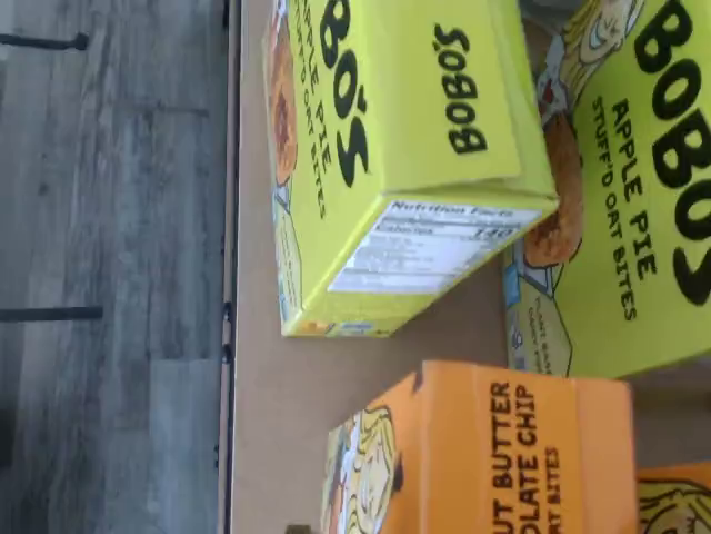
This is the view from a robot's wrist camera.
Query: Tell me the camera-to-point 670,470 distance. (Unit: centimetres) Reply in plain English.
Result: The distance from the camera to point 670,470 is 20.1 centimetres.
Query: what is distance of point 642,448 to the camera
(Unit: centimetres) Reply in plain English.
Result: The z-distance from the camera to point 642,448 is 31.5 centimetres.
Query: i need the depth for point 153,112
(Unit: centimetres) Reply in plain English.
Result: The z-distance from the camera to point 153,112 is 109.3 centimetres.
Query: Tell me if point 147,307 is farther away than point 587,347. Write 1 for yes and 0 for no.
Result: 1
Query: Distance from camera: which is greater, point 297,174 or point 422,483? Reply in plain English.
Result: In terms of distance to the camera, between point 297,174 and point 422,483 the larger belongs to point 297,174.
